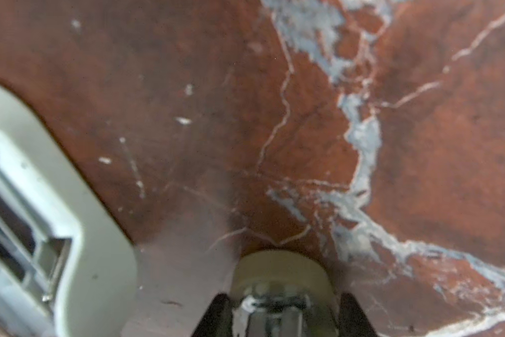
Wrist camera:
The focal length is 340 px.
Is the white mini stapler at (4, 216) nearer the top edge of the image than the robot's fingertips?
Yes.
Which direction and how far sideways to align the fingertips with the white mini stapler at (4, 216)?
About 6 centimetres left.
